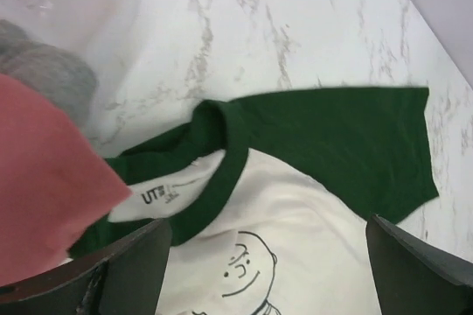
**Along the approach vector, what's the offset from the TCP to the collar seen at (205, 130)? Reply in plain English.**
In the pointing direction, the distance still to close between the jaws and the collar seen at (205, 130) is 167 millimeters.

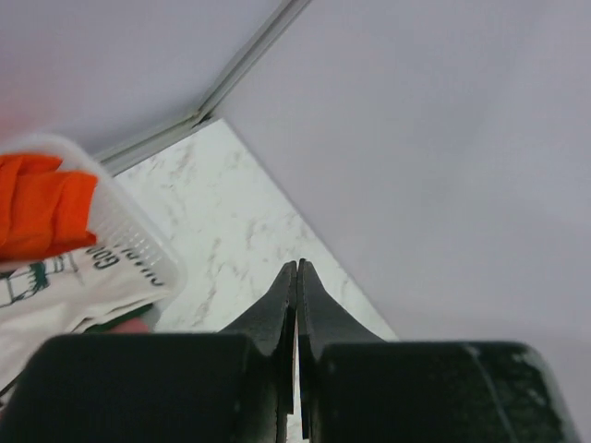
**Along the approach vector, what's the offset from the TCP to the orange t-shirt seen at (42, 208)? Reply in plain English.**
In the pointing direction, the distance still to close between the jaws and the orange t-shirt seen at (42, 208) is 181 millimeters.

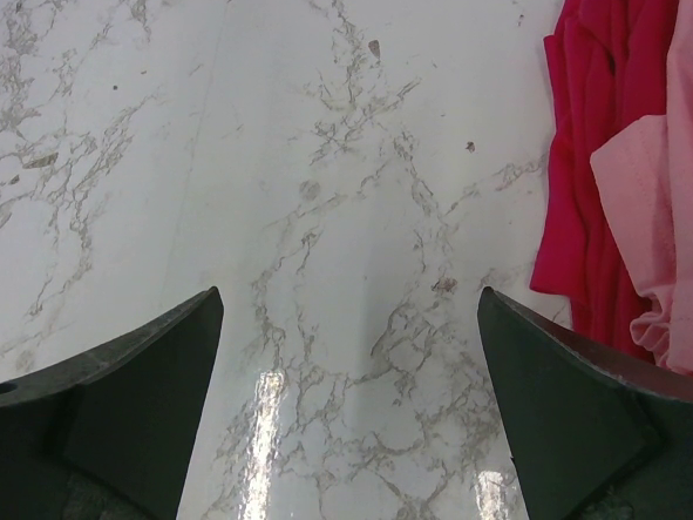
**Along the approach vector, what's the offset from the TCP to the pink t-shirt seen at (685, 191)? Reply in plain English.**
In the pointing direction, the distance still to close between the jaws and the pink t-shirt seen at (685, 191) is 40 millimeters.

